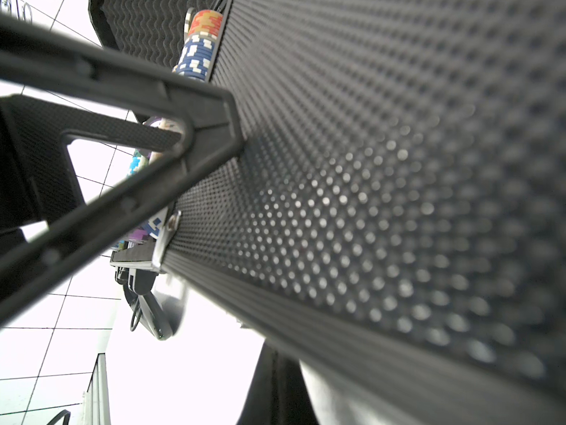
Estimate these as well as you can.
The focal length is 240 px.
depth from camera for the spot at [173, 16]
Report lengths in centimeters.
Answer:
27.8 cm.
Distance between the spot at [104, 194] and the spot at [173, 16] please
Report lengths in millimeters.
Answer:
Around 312 mm.
